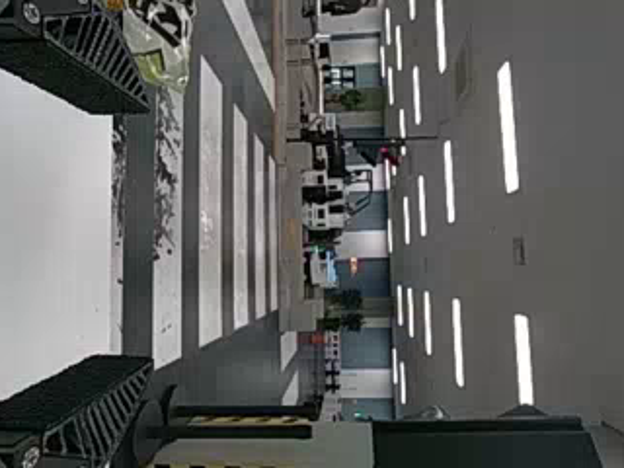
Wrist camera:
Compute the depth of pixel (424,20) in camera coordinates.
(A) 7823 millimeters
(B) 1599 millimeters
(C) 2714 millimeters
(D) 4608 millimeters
A
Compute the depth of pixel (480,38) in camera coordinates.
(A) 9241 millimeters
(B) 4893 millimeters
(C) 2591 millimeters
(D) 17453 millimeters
B
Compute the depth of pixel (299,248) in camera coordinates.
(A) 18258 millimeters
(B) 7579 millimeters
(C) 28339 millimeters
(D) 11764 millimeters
B
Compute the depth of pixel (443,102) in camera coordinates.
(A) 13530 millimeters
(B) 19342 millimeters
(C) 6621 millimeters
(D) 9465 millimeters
C
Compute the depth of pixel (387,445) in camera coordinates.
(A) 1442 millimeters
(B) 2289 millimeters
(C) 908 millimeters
A
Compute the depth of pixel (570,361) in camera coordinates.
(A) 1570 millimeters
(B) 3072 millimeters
B
